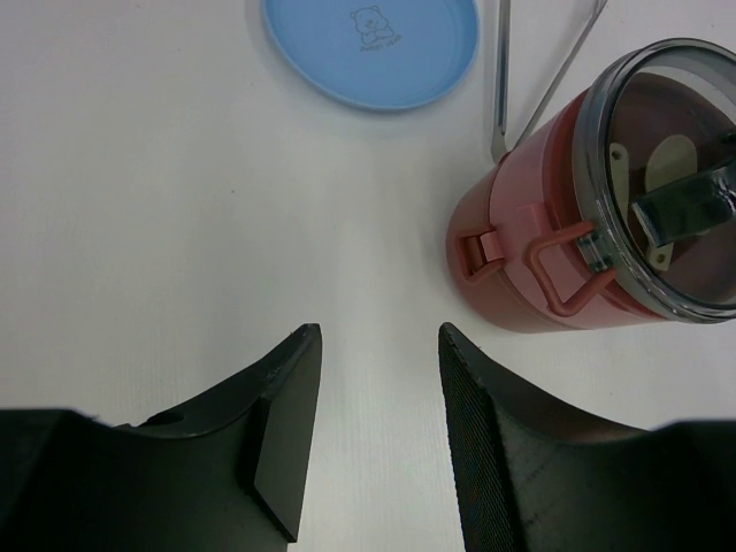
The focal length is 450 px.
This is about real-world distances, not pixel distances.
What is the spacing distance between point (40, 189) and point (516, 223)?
340 millimetres

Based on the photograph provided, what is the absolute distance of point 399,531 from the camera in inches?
13.54

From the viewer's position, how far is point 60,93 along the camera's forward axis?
346 mm

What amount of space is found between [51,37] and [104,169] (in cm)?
11.8

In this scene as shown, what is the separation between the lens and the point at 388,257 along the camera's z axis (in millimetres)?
383

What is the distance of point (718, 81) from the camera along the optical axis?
246 mm

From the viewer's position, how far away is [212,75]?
377 mm

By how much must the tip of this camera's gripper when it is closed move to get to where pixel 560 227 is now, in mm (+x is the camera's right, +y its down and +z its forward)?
(95, -45, 80)

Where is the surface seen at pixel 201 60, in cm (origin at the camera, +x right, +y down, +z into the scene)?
(-14.6, -18.3, 37.7)

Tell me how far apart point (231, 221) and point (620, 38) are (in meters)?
0.463

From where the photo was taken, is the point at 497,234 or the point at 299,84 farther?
the point at 299,84

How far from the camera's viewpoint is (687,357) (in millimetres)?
434

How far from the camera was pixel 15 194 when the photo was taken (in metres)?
0.326

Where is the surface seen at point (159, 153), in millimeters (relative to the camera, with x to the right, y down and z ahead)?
(-171, -98, 355)

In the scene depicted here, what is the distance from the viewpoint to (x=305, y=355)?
0.120 metres

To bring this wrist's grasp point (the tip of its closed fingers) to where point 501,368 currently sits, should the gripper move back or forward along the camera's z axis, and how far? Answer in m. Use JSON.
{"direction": "back", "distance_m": 0.047}

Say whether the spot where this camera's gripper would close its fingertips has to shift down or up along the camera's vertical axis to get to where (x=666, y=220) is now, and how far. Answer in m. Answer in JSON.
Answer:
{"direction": "up", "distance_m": 0.046}

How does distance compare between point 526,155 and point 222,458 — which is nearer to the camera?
point 222,458

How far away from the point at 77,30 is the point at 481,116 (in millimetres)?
352

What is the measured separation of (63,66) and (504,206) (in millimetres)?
355

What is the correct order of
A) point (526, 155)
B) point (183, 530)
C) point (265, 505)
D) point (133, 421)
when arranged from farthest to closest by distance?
point (133, 421), point (526, 155), point (265, 505), point (183, 530)

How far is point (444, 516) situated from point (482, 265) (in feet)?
0.676

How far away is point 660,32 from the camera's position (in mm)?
506

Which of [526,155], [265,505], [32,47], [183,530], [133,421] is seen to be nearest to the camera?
[183,530]

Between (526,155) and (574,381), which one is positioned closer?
(526,155)

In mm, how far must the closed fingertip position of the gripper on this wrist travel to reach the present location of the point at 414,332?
231

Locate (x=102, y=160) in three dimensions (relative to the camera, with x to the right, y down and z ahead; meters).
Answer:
(-0.210, -0.090, 0.344)
